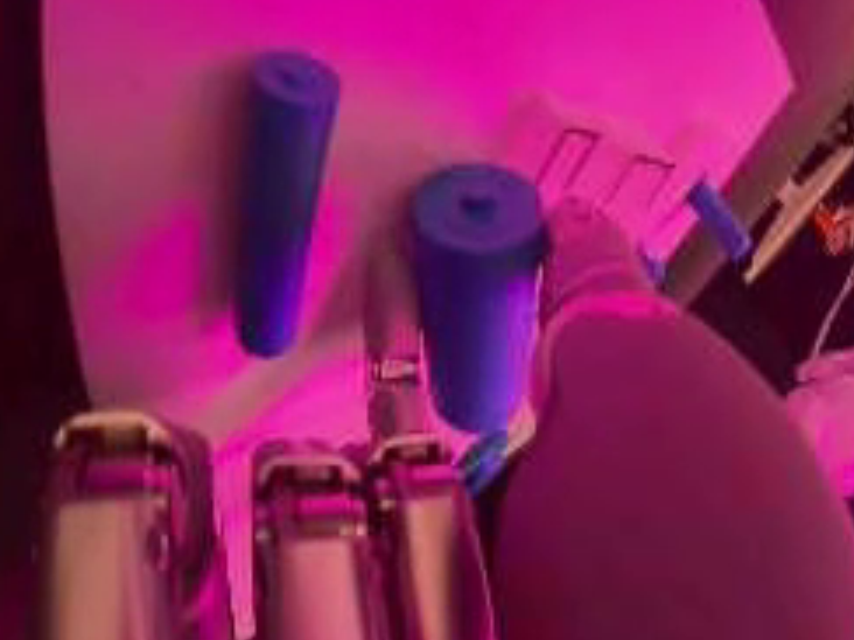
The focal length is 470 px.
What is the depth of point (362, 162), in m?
0.099
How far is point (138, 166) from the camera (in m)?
0.062
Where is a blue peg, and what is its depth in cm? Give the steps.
Pixel: (285, 194)
Endpoints: (269, 359), (295, 52)
Span in pixels = sqrt((295 - 269)**2 + (359 - 52)**2) = 308 px
Real span ~ 5.3 cm
Distance = focal length * real span / span in pixels = 470 * 5.3 / 308 = 8.1 cm
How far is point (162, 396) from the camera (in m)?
0.099
